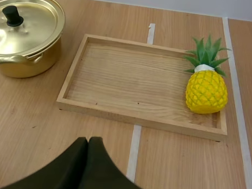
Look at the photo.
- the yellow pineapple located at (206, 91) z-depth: 30.5 cm
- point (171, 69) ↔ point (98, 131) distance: 17.7 cm
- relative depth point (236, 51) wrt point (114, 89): 7.8 cm
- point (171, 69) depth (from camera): 39.3 cm
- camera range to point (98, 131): 32.8 cm
